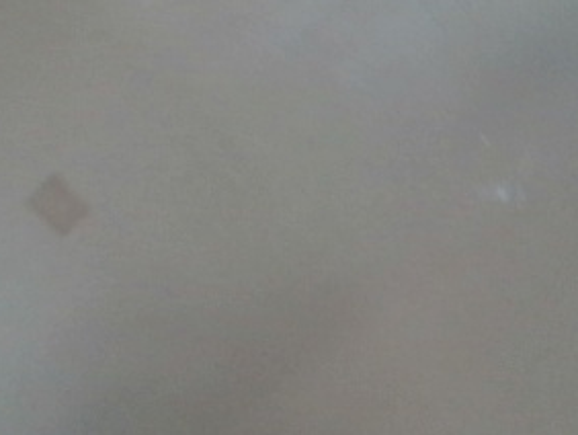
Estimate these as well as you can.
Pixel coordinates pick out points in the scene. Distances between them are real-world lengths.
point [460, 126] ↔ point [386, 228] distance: 69 mm
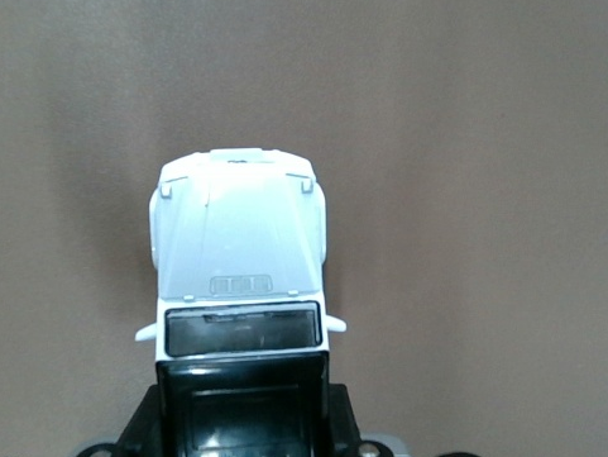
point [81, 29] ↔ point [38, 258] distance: 79 mm
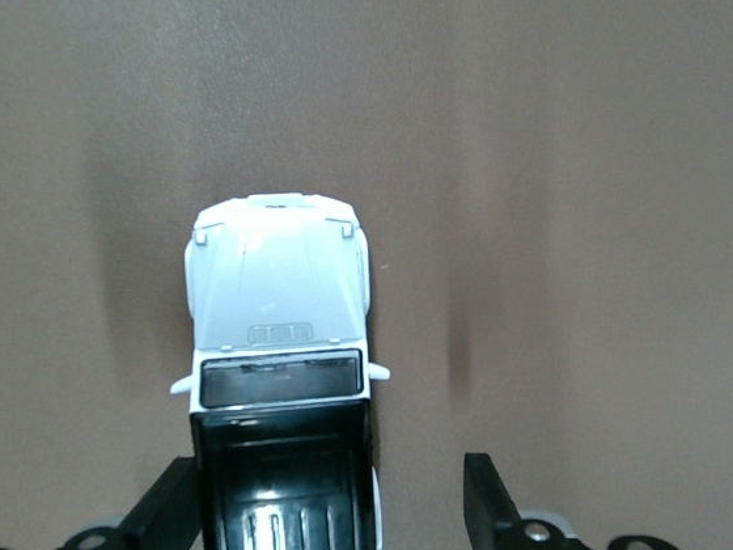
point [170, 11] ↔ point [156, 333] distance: 99 mm
